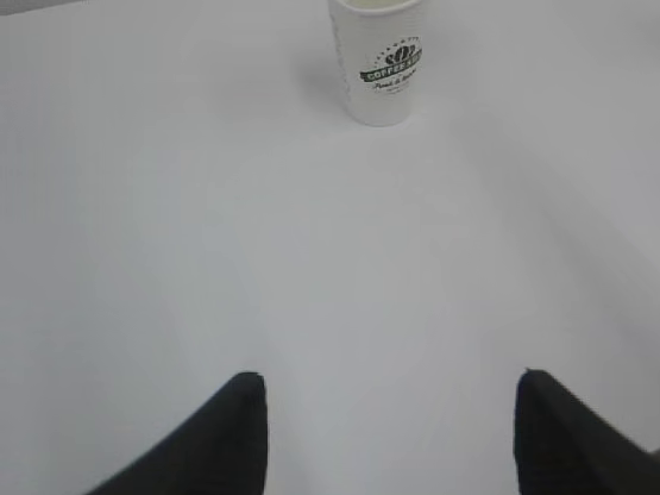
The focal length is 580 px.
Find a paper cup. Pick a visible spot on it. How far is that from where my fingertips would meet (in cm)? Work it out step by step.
Where the fingertips would meet: at (394, 434), depth ~ 12.0 cm
Paper cup: at (376, 27), depth ~ 35.8 cm
Forward = object depth - fingertip depth = 35.8 - 12.0 = 23.8 cm
Right of the fingertips ~ -0.5 cm
Down from the fingertips ~ -17.7 cm
Total distance = sqrt(forward**2 + right**2 + down**2) = sqrt(23.8**2 + (-0.5)**2 + (-17.7)**2) = 29.7 cm
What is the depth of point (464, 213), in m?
0.412
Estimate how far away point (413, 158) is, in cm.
44.0
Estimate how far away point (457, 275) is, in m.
0.387
